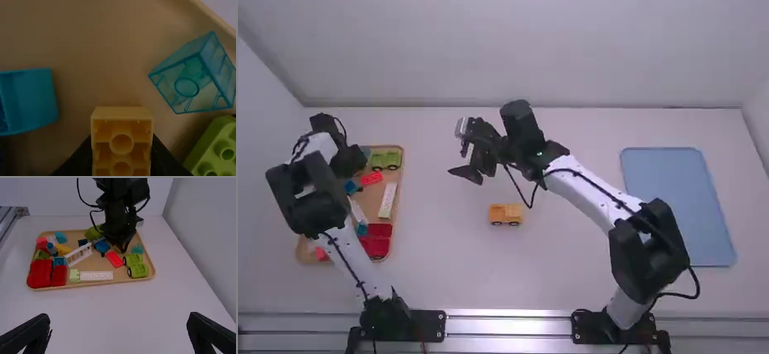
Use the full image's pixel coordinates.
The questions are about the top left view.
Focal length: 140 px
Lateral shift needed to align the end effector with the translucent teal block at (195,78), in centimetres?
right: 4.0 centimetres
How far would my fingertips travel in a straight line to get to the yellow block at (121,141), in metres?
0.020 metres
